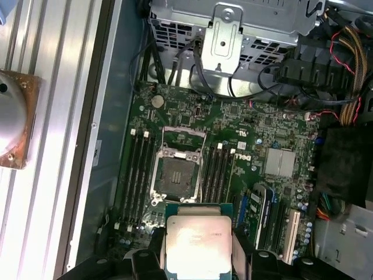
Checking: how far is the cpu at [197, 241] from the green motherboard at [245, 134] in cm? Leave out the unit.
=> 25.4
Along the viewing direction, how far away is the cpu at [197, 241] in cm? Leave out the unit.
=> 14.9
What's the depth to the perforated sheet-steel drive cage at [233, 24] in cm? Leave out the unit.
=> 29.0
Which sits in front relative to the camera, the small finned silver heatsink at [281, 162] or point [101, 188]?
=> point [101, 188]
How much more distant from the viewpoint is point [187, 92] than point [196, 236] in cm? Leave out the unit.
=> 22.3
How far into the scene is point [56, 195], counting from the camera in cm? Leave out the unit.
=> 39.0
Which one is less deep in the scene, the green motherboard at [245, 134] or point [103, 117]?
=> point [103, 117]
